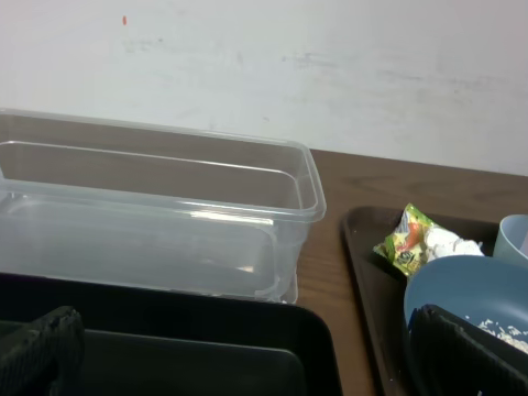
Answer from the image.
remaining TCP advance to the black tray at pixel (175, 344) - 11.8 cm
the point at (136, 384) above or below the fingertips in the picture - below
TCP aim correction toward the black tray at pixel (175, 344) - left 5.2 cm, then down 14.1 cm
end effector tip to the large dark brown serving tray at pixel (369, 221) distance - 36.5 cm
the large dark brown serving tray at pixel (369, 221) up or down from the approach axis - down
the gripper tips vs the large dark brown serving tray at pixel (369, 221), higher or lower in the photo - lower
